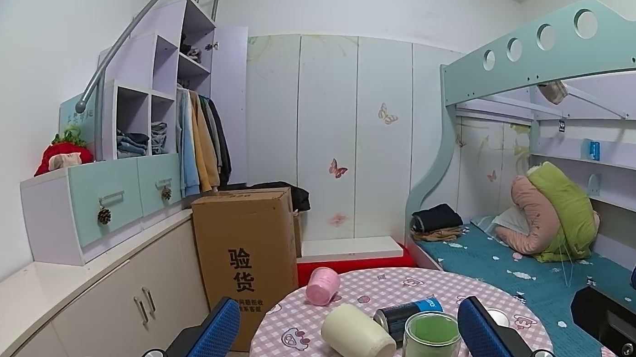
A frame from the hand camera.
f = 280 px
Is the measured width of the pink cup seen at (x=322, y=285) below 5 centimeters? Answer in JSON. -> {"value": false}
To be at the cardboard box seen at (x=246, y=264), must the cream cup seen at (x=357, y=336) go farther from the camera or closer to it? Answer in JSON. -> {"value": "farther"}
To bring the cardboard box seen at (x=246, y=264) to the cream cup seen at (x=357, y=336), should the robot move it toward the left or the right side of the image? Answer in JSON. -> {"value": "right"}
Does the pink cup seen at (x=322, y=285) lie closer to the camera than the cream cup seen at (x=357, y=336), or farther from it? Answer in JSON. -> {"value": "farther"}
